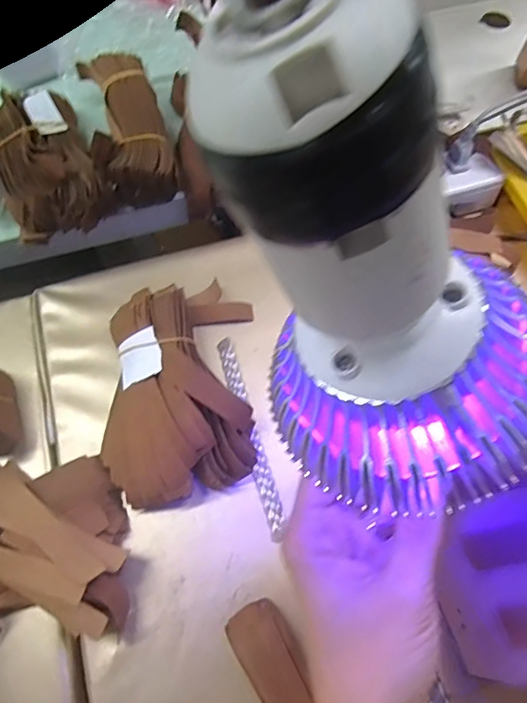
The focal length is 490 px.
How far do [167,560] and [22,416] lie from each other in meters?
0.177

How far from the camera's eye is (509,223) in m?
0.498

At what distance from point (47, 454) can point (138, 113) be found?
0.320 metres

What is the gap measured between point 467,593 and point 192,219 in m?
0.386

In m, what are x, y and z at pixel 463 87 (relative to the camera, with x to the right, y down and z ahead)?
(0.219, -0.289, 0.534)

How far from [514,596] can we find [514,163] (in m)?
0.384

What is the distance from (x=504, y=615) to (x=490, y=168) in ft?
1.292

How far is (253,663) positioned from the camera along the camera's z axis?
0.321m

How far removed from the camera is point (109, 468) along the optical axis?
1.230 ft

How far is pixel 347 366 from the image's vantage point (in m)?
0.122

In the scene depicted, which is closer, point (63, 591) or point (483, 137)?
point (63, 591)

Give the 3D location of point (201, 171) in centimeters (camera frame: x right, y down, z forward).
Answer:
(-6.0, -17.3, 47.0)

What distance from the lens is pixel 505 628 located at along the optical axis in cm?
27.4

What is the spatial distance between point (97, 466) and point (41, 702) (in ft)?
0.528

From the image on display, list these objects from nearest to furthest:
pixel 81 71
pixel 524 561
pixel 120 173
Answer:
pixel 524 561, pixel 120 173, pixel 81 71

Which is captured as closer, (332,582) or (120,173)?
(332,582)

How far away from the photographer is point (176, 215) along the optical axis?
1.580 feet

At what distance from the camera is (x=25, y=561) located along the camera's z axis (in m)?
0.325

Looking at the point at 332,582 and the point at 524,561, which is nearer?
the point at 332,582

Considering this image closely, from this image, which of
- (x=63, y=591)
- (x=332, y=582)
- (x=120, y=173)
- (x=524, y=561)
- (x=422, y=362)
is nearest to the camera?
(x=422, y=362)

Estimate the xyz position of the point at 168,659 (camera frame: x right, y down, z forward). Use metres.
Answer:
(-0.064, 0.209, 0.331)

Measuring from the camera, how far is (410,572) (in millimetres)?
198

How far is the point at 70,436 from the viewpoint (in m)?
0.398
